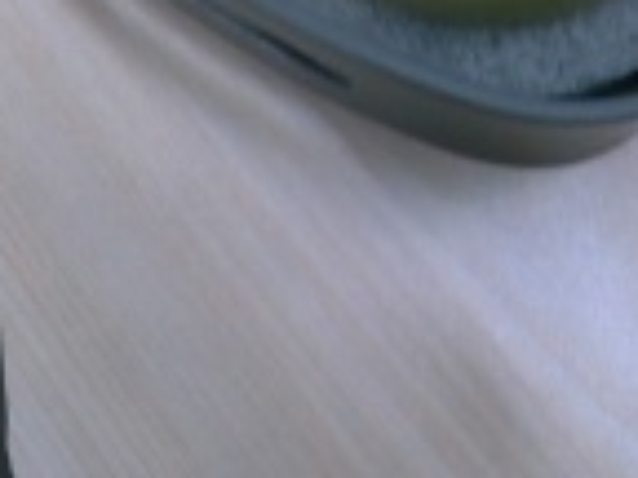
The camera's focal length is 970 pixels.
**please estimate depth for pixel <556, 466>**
0.168 m

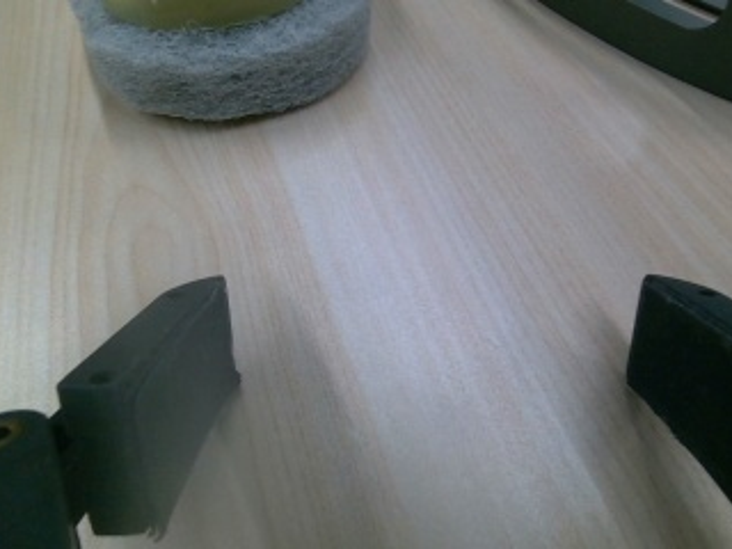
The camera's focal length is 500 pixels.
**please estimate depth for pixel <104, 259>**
0.119 m

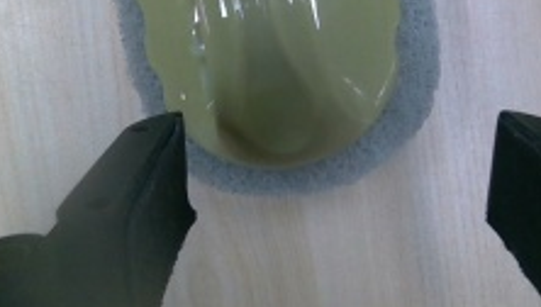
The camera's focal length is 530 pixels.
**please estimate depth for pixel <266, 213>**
0.164 m

